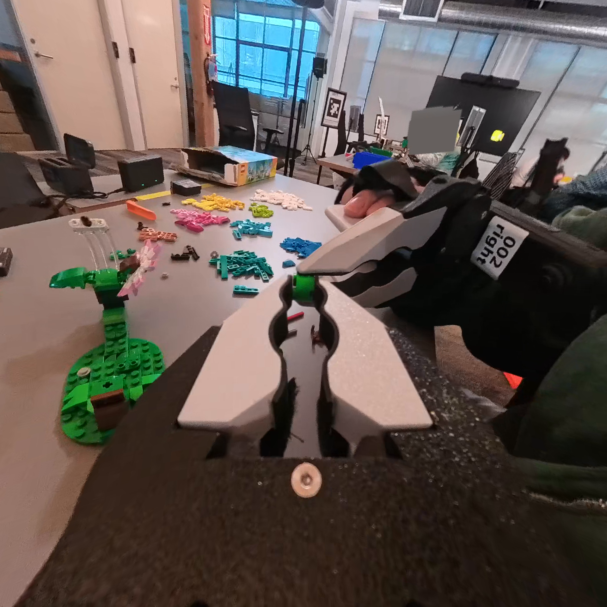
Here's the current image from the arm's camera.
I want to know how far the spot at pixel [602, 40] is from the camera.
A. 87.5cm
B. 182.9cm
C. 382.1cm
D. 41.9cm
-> C.
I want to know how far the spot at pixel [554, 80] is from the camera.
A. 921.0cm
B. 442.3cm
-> B.
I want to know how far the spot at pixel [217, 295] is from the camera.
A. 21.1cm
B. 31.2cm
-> B.
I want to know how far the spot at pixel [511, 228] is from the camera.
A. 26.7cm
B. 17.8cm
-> B.
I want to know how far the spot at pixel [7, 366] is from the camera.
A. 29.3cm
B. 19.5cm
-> B.
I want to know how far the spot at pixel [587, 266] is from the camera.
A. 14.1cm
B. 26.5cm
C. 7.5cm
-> A.
